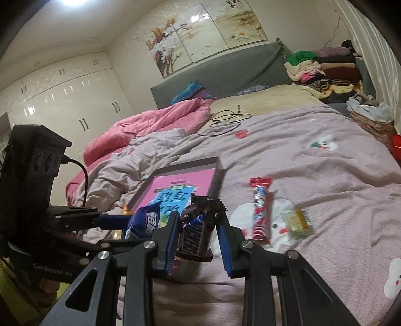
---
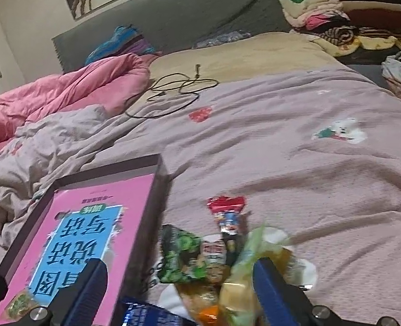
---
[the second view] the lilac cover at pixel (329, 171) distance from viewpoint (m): 0.26
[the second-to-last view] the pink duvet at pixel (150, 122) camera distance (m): 1.05
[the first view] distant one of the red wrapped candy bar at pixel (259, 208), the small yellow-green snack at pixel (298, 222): red wrapped candy bar
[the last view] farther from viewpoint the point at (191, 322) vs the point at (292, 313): point at (191, 322)
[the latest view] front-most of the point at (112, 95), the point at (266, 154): point at (266, 154)
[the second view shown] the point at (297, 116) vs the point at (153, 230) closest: point at (153, 230)
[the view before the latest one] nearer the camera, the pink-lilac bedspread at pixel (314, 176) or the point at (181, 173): pink-lilac bedspread at pixel (314, 176)
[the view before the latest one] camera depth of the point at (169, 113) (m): 1.02
